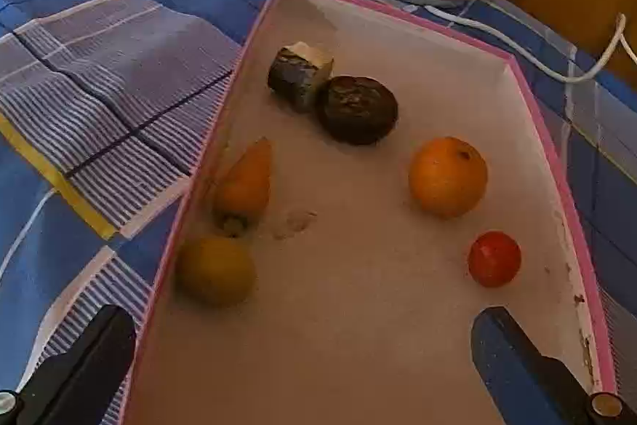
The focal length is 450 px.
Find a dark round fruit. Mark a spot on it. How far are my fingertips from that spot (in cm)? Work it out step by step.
Where the fingertips would meet: at (299, 297), depth ≈ 13.1 cm
Dark round fruit: at (355, 110), depth ≈ 22.4 cm
Forward = object depth - fingertip depth = 22.4 - 13.1 = 9.3 cm
Right of the fingertips ≈ 2.8 cm
Down from the fingertips ≈ -7.0 cm
Distance = sqrt(forward^2 + right^2 + down^2) = sqrt(9.3^2 + 2.8^2 + (-7.0)^2) = 12.0 cm
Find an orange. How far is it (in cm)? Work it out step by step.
Location: (449, 172)
Edge pixels: (432, 213), (463, 141)
Size in the image = sqrt((463 - 432)^2 + (213 - 141)^2) = 78 px
Real size ≈ 3.7 cm
Depth = focal length * real size / size in the image = 450 * 3.7 / 78 = 21.3 cm
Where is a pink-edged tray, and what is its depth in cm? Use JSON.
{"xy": [335, 386], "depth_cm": 15.1}
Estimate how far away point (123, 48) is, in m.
0.249
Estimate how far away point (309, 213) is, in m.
0.199
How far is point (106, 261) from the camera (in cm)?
16.4
